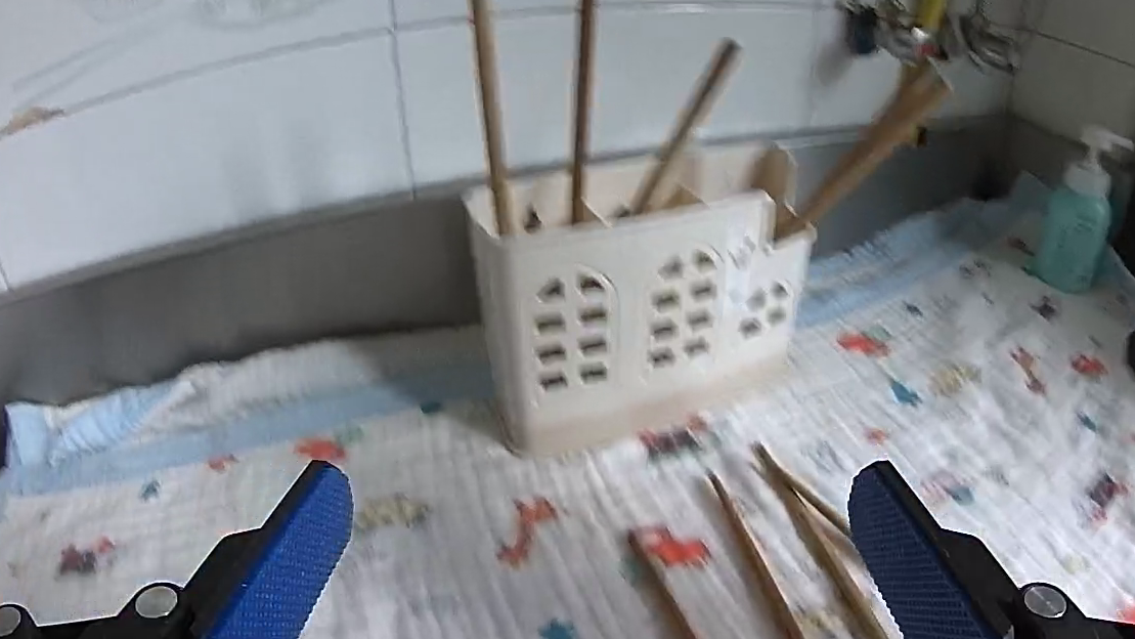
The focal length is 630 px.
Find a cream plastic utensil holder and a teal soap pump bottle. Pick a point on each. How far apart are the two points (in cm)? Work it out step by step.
Cream plastic utensil holder: at (618, 327), depth ≈ 32.4 cm
Teal soap pump bottle: at (1079, 212), depth ≈ 46.1 cm
Difference in the image plane ≈ 44.5 cm
Depth difference = 46.1 - 32.4 = 13.7 cm
Total distance = sqrt(difference in the image plane^2 + depth difference^2) = sqrt(44.5^2 + 13.7^2) = 46.6 cm
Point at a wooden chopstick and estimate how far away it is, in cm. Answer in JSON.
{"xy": [674, 623], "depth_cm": 25.9}
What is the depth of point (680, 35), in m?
0.43
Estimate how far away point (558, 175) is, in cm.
33.8
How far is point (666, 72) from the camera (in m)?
0.44
